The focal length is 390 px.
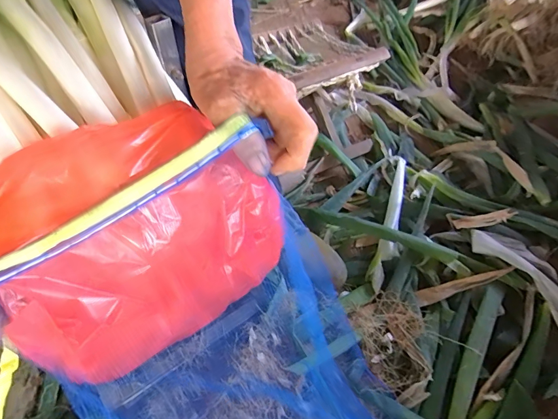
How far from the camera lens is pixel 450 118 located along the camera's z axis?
1013 millimetres

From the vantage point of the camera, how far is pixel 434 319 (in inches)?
24.18

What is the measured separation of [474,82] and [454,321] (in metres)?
0.833

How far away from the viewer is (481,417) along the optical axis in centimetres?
53.0

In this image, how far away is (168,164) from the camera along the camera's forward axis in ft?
0.886

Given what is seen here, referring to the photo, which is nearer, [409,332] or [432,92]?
[409,332]

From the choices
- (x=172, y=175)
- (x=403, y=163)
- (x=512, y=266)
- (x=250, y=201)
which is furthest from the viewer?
(x=403, y=163)

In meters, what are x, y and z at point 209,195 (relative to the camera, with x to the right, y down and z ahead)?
(-0.057, -0.011, 0.312)

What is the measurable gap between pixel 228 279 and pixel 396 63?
107.7cm

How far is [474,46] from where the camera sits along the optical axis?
4.180 ft

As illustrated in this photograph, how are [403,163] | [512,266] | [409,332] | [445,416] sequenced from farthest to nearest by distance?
[403,163] → [512,266] → [409,332] → [445,416]

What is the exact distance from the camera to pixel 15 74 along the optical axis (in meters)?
0.344

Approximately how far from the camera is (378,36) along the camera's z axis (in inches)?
55.18

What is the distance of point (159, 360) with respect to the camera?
1.900ft

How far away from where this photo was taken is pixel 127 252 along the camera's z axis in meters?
0.280

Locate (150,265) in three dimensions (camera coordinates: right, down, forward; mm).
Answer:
(-101, 44, 296)

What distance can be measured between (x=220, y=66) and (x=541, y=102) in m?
1.032

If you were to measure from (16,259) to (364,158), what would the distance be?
0.776m

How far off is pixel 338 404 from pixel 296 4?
5.500 feet

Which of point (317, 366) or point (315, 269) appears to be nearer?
point (317, 366)

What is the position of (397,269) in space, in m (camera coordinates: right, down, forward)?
(0.203, 0.104, 0.689)

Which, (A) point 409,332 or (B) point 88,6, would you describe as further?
(A) point 409,332

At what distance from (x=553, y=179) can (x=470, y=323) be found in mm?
387
